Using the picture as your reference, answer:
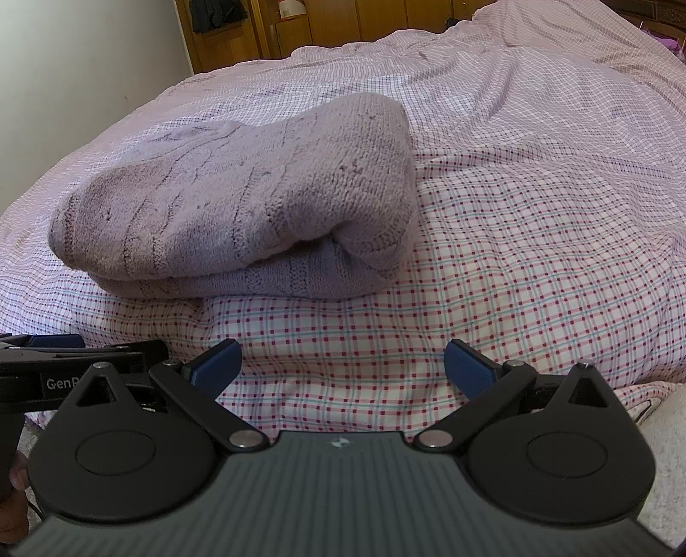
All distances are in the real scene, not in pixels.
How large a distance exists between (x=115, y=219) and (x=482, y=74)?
0.685 metres

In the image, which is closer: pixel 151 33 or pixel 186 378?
pixel 186 378

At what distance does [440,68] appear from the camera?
565 mm

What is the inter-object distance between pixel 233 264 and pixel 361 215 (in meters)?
0.063

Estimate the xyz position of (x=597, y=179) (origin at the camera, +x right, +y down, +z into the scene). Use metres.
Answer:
(0.208, -0.075, 0.193)

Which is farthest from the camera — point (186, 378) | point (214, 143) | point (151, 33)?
point (151, 33)

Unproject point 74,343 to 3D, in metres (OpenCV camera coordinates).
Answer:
(-0.203, 0.055, 0.170)

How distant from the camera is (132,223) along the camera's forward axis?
14.4cm

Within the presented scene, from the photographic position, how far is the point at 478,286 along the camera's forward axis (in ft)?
0.537

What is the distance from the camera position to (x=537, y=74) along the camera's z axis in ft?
1.561

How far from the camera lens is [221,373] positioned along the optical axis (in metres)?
0.105

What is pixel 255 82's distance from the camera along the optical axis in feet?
2.574

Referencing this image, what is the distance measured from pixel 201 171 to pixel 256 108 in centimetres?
43.2

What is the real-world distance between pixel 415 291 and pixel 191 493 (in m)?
0.141

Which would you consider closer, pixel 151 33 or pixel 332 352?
pixel 332 352

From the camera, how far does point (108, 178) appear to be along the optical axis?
0.154 meters

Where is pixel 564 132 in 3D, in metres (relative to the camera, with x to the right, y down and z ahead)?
(0.300, -0.189, 0.328)

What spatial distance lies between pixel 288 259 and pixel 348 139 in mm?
60

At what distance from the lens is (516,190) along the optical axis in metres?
0.198

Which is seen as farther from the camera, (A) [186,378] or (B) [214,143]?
(B) [214,143]

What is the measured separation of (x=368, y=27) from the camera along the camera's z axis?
2.212m

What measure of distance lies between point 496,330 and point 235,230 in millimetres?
139

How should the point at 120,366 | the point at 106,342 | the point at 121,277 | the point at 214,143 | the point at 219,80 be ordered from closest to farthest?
1. the point at 120,366
2. the point at 121,277
3. the point at 106,342
4. the point at 214,143
5. the point at 219,80
